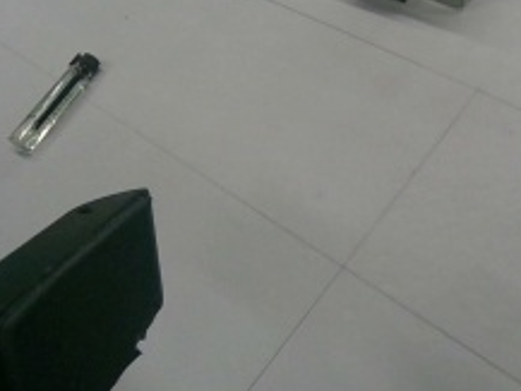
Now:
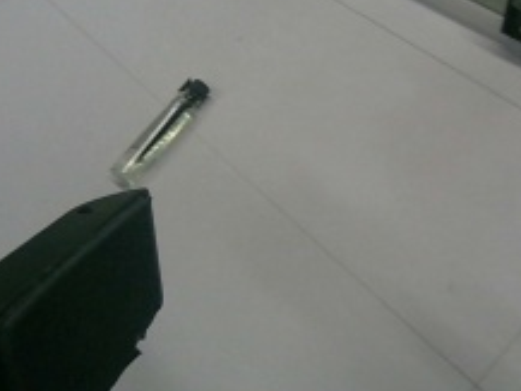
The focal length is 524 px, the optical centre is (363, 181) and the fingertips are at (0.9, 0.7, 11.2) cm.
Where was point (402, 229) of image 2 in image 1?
[277, 154]
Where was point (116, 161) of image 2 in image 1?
[14, 131]
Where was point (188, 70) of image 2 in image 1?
[78, 48]
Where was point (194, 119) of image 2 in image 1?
[87, 89]
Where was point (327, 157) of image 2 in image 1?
[210, 105]
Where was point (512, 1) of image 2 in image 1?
out of view
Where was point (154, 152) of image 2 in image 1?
[51, 119]
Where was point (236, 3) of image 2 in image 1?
out of view
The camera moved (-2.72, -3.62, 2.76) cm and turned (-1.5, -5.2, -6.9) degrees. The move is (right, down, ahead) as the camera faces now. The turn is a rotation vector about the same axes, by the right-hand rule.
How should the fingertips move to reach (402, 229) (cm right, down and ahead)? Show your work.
Same point in image 1: (277, 154)
Lens distortion: small
With the camera's turn undone = (277, 154) rotated by (1.5, 5.2, 6.9) degrees = (330, 133)
Parallax in y = 133 - 229 = -96 px
Pixels from centre = 133 - 181 = -48 px
Depth = (focal length * move down - pixels from centre * move ahead) / parallax = (524 * (-3.62) - (-48) * 2.76) / (-96) = (-1896.88 - (-132.48)) / (-96) = -1764.4 / (-96) = 18.4 cm
Right of the camera = (x - centre x) * depth / focal length = (402 - 363) * 18.4 / 524 = 1.4 cm
Down from the camera = (y - centre y) * depth / focal length = (229 - 181) * 18.4 / 524 = 1.7 cm
From the fingertips = (right, down, depth) - fingertips = (1.4, 1.7, 18.4) - (0.9, 0.7, 11.2) = (0.5, 1.0, 7.2) cm
Would the fingertips close on that exact spot? no
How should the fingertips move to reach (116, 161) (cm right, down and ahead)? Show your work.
Same point in image 1: (14, 131)
Lens distortion: small
With the camera's turn undone = (14, 131) rotated by (1.5, 5.2, 6.9) degrees = (86, 83)
Parallax in y = 83 - 161 = -78 px
Pixels from centre = 83 - 181 = -98 px
Depth = (focal length * move down - pixels from centre * move ahead) / parallax = (524 * (-3.62) - (-98) * 2.76) / (-78) = (-1896.88 - (-270.48)) / (-78) = -1626.4 / (-78) = 20.9 cm
Right of the camera = (x - centre x) * depth / focal length = (116 - 363) * 20.9 / 524 = -9.9 cm
Down from the camera = (y - centre y) * depth / focal length = (161 - 181) * 20.9 / 524 = -0.8 cm
From the fingertips = (right, down, depth) - fingertips = (-9.9, -0.8, 20.9) - (0.9, 0.7, 11.2) = (-10.8, -1.5, 9.7) cm
Would the fingertips close on that exact spot? no
